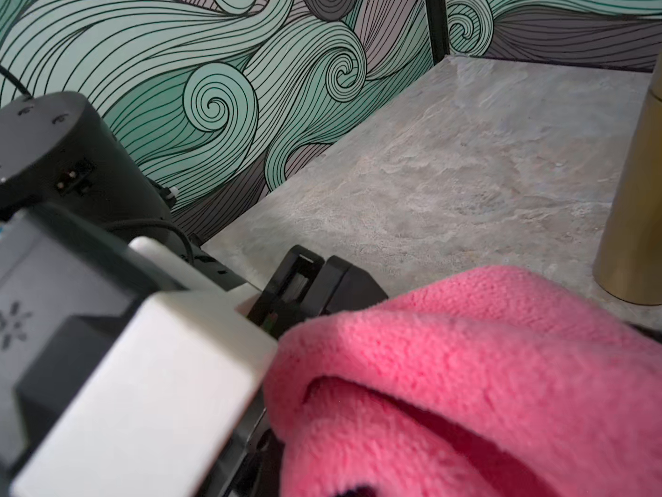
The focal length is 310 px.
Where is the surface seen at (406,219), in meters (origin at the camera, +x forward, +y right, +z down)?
(0.504, 0.116, -0.042)

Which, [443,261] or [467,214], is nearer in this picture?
[443,261]

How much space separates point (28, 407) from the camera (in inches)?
1.50

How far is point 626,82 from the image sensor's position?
519mm

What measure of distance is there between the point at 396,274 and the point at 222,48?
0.493 meters

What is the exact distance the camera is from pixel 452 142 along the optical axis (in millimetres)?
581

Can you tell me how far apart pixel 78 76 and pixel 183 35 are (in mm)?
182

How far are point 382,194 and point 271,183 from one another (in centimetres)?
30.8

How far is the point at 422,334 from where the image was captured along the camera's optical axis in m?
0.066

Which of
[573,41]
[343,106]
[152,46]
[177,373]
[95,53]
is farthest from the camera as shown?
[343,106]

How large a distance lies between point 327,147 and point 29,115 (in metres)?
0.712

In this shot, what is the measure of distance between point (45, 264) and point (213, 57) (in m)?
0.640

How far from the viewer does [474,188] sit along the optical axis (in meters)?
0.497

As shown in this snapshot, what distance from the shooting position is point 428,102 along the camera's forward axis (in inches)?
27.28

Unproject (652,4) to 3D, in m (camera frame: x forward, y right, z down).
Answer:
(0.502, 0.468, -0.334)

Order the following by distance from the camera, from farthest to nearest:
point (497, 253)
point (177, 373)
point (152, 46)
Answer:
point (152, 46) → point (497, 253) → point (177, 373)

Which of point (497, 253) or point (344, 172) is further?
point (344, 172)

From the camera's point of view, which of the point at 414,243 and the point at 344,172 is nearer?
the point at 414,243

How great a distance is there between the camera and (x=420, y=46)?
79.9cm

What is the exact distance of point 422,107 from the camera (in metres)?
0.689

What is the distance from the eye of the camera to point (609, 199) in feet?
1.351

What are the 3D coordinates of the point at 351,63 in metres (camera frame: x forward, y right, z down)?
(0.721, 0.045, -0.393)

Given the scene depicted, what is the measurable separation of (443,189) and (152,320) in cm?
52.4
